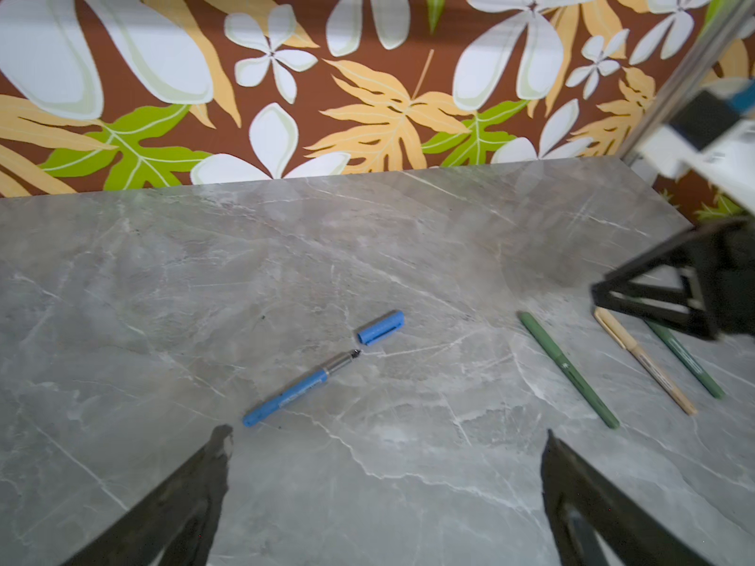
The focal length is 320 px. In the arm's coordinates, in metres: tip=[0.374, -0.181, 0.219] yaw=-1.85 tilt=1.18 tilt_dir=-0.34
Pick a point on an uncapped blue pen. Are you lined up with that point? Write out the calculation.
Uncapped blue pen: at (298, 387)
Where the gripper would land, going straight down: (345, 527)
Offset right in the picture ≈ -0.051 m
Offset up in the picture ≈ 0.098 m
Picture right, in the arm's axes = (cos(yaw), sin(yaw)) = (cos(-1.85), sin(-1.85)) = (-0.276, -0.961)
Picture up, in the arm's axes = (-sin(yaw), cos(yaw)) = (0.961, -0.276)
Move = offset right × picture right + offset up × picture up = -0.051 × (-0.276, -0.961) + 0.098 × (0.961, -0.276) = (0.108, 0.022) m
Goal = tip + move = (0.374, -0.181) + (0.108, 0.022) = (0.482, -0.159) m
Length of the move = √(0.108² + 0.022²) = 0.110 m
Lined up (within 0.02 m)? 0.110 ≥ 0.02, so no
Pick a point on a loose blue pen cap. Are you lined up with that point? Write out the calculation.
Loose blue pen cap: at (381, 326)
Where the gripper would land, going straight down: (345, 527)
Offset right in the picture ≈ 0.027 m
Offset up in the picture ≈ 0.165 m
Picture right, in the arm's axes = (cos(yaw), sin(yaw)) = (cos(-1.85), sin(-1.85)) = (-0.276, -0.961)
Picture up, in the arm's axes = (-sin(yaw), cos(yaw)) = (0.961, -0.276)
Move = offset right × picture right + offset up × picture up = 0.027 × (-0.276, -0.961) + 0.165 × (0.961, -0.276) = (0.151, -0.071) m
Goal = tip + move = (0.374, -0.181) + (0.151, -0.071) = (0.525, -0.252) m
Length of the move = √(0.151² + (-0.071)²) = 0.167 m
Lined up (within 0.02 m)? 0.167 ≥ 0.02, so no
